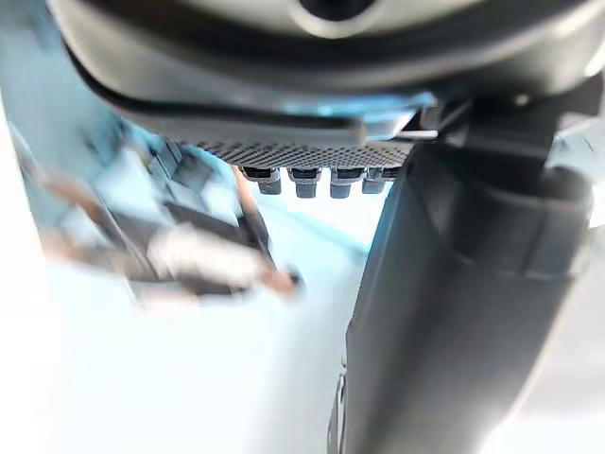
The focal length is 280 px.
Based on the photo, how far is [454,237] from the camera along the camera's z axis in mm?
49

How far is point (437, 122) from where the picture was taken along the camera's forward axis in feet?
0.189

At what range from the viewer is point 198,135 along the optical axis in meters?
0.067

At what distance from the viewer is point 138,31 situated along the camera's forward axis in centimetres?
4.4

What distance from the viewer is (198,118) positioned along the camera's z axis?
60 millimetres

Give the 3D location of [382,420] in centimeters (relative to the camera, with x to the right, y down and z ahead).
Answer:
(1.6, 4.4, 6.9)

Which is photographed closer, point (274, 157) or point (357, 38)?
point (357, 38)

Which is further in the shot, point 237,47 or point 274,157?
point 274,157

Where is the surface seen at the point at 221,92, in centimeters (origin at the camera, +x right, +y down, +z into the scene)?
(-1.8, -2.9, 5.3)

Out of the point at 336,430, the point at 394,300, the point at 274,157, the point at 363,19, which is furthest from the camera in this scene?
the point at 336,430

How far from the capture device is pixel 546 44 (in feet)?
0.142

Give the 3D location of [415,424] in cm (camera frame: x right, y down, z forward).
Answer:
(2.3, 4.2, 6.5)

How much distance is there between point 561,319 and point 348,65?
59 millimetres

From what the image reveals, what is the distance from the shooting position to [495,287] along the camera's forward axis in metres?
0.049

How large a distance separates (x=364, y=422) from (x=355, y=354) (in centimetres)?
1.7

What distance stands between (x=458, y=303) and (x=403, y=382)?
0.024 m

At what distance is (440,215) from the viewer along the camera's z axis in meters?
0.051

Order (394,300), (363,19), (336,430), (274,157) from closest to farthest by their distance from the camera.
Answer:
(363,19) < (394,300) < (274,157) < (336,430)

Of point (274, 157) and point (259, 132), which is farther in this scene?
point (274, 157)

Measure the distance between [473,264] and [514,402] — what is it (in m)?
0.035

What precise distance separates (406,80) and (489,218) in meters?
0.028

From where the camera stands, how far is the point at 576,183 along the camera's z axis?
0.150 ft
